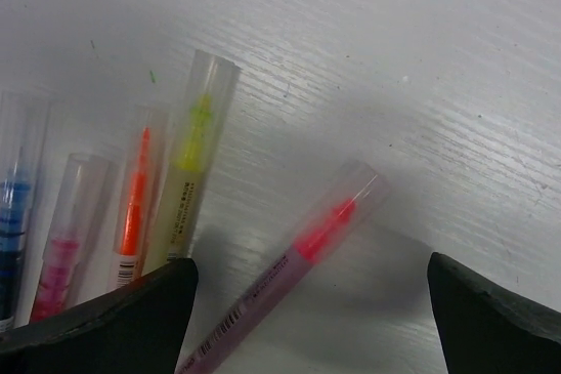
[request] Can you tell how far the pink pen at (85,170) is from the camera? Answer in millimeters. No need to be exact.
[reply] 142 millimeters
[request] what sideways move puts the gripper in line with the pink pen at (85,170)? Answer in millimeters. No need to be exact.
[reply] left by 80 millimeters
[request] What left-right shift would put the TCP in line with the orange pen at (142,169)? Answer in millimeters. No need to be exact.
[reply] left by 59 millimeters
